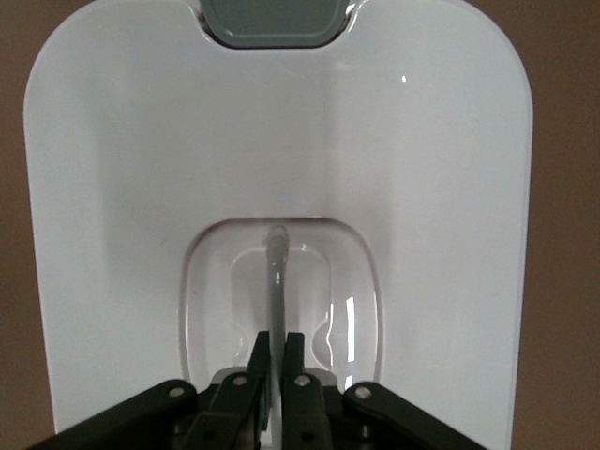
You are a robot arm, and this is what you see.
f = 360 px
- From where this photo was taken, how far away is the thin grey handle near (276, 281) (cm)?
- 16.8 cm.
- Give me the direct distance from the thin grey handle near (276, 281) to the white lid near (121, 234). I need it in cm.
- 7.6 cm.
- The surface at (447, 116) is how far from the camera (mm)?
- 158 mm.
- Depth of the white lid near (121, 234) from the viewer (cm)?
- 16.9 cm.
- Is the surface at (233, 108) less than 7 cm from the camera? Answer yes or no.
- No.
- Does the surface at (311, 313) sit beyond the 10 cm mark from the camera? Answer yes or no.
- Yes.
